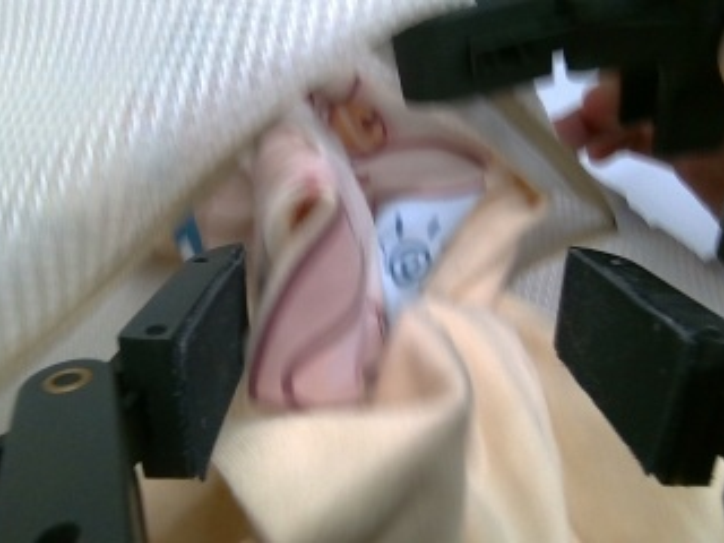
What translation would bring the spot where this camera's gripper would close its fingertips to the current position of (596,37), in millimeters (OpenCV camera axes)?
(45, -56, 0)

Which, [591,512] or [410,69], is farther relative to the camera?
[591,512]

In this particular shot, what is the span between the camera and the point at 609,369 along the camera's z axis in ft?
0.283

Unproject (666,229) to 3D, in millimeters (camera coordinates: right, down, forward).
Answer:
(155, -21, 251)

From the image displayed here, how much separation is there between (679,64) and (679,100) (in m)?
0.014

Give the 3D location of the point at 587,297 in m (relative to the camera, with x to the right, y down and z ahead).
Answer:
(0.042, 0.005, 0.093)

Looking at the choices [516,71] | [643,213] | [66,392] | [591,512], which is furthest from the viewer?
[643,213]

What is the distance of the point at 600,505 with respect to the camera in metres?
0.171

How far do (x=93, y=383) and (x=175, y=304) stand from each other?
0.016m

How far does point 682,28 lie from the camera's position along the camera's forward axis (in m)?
0.112

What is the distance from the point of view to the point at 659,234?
0.248 m

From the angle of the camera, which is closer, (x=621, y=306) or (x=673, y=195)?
(x=621, y=306)

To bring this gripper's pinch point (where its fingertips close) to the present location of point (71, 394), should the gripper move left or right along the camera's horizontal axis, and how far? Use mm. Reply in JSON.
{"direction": "left", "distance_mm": 46}

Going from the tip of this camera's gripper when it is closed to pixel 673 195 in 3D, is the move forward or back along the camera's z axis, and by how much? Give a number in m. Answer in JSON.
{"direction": "forward", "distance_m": 0.155}

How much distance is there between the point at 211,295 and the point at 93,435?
0.028m

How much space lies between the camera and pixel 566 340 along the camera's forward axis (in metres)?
0.100

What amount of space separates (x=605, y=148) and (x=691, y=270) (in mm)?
117

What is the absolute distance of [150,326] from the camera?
2.73 inches

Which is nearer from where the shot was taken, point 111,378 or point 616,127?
point 111,378

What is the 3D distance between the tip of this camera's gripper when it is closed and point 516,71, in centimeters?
5.8

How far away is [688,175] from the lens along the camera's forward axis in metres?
0.173

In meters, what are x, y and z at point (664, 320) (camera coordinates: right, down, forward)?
(0.045, 0.007, 0.073)

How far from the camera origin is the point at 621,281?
0.278 feet

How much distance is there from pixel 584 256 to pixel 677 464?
38 millimetres

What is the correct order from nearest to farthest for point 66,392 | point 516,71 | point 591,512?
point 66,392, point 516,71, point 591,512

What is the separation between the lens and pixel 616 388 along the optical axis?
8.5 centimetres
